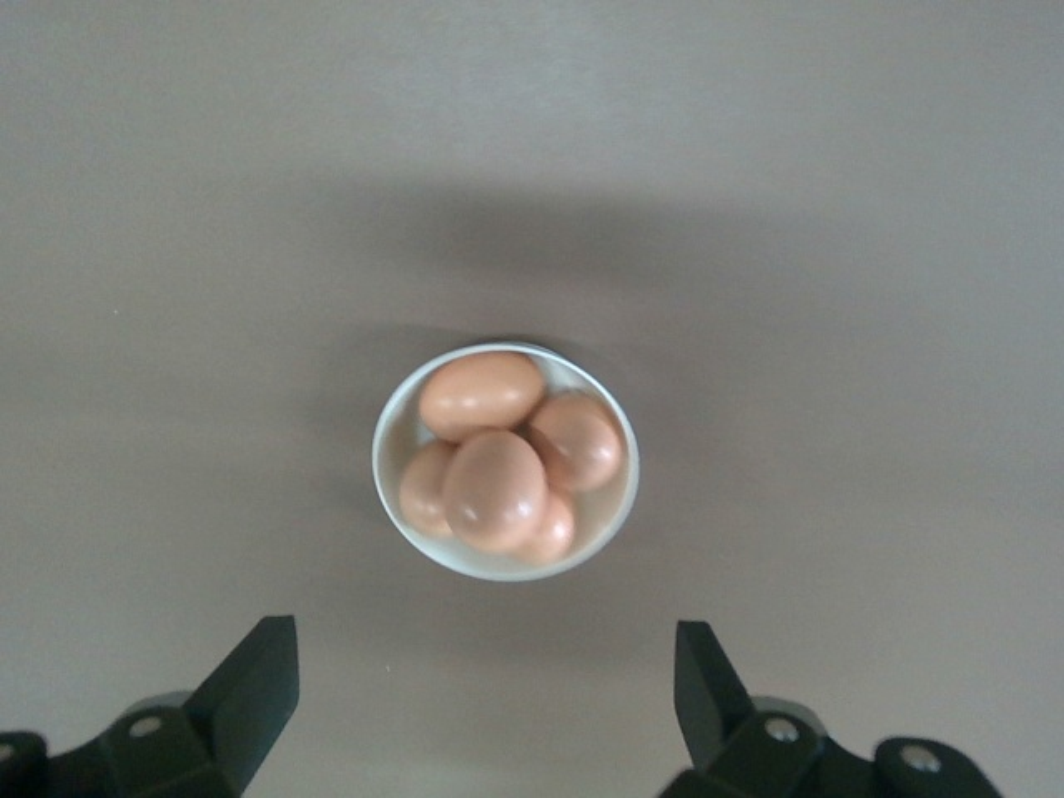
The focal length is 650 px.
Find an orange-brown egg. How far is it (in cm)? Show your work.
Location: (574, 436)
Edges: (556, 395), (596, 486)
Size in the image = sqrt((596 - 556)^2 + (486 - 395)^2) = 99 px
Physical size: about 4.5 cm
Depth = focal length * physical size / size in the image = 650 * 4.5 / 99 = 29.5 cm
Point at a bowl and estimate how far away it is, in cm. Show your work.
Location: (401, 433)
Edges: (373, 462), (637, 462)
Size in the image = 637 - 373 = 264 px
Physical size: about 12.1 cm
Depth = focal length * physical size / size in the image = 650 * 12.1 / 264 = 29.8 cm
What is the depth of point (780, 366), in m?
0.316
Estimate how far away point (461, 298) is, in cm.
30.6
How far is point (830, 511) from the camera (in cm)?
34.5
